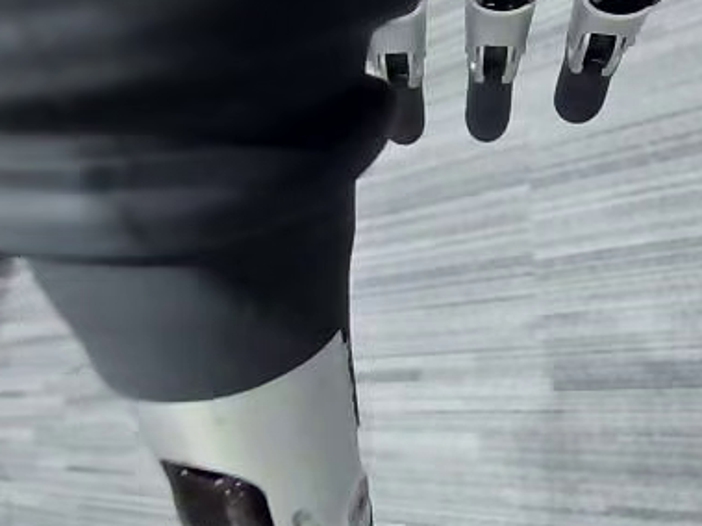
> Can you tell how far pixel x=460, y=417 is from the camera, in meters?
0.66 meters
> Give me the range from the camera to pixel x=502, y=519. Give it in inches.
24 inches
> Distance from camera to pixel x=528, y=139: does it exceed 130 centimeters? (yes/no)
no
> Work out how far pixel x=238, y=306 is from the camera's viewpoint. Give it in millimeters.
63 millimeters
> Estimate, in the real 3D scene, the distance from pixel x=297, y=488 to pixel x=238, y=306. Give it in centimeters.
3 centimeters
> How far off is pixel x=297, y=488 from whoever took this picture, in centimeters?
8 centimeters
